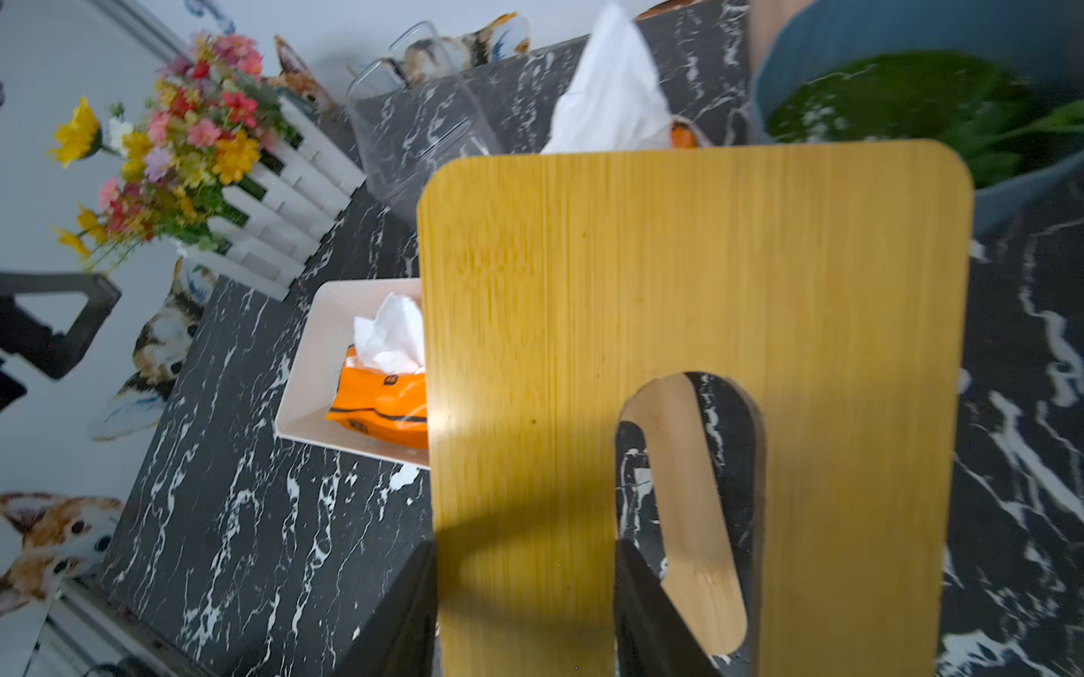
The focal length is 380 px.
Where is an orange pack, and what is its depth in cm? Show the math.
Pixel: (378, 405)
Edge pixels: (373, 437), (396, 375)
Apparent size = sqrt((396 - 373)^2 + (437 - 375)^2) = 66 px
Physical size: about 5.3 cm
Distance from the camera = focal length * physical size / apparent size = 380 * 5.3 / 66 = 30.5 cm
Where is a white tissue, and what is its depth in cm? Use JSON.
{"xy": [389, 339], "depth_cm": 27.1}
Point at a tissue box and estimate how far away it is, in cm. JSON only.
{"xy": [348, 299], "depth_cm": 35.8}
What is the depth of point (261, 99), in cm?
42.2
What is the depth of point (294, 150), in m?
0.46
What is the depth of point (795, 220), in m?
0.09
